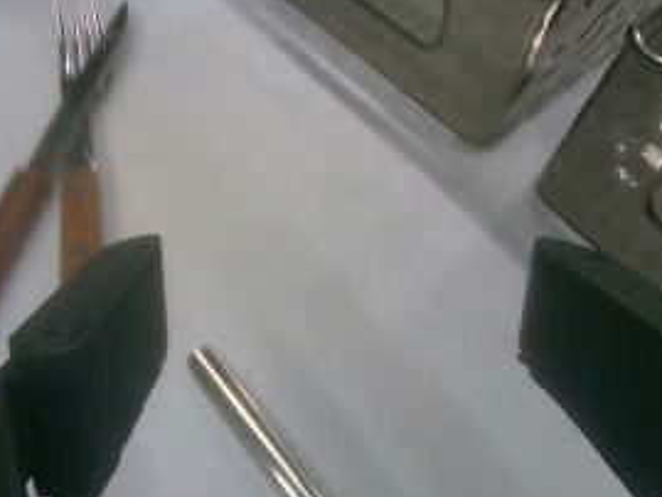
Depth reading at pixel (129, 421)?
8.1 centimetres or so.
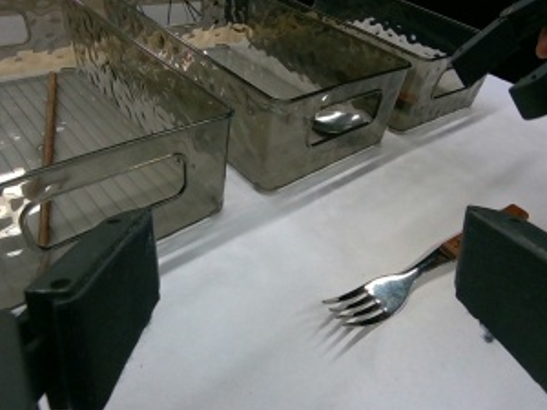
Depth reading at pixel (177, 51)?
30.6 centimetres or so.
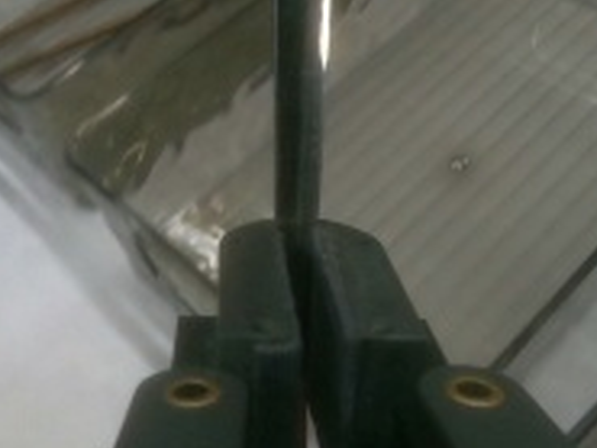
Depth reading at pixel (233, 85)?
28.4 centimetres or so.
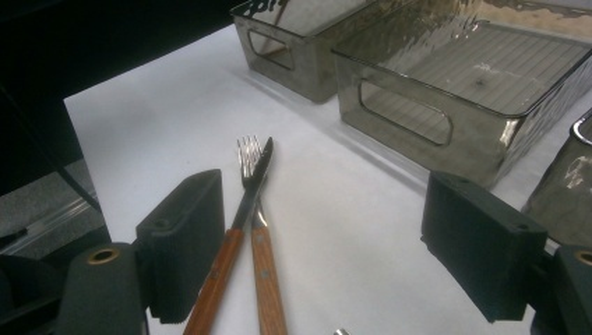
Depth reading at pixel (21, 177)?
120.2 centimetres or so.
